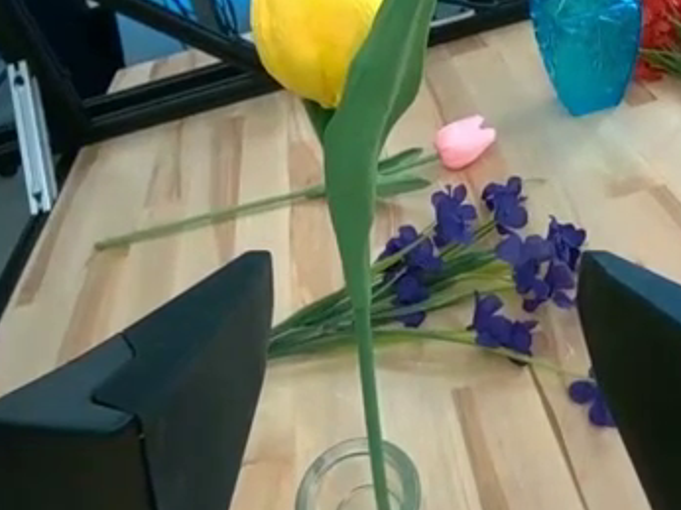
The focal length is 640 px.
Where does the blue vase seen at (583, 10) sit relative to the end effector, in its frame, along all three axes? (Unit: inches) right 5.4 inches, up 0.1 inches, forward 14.9 inches
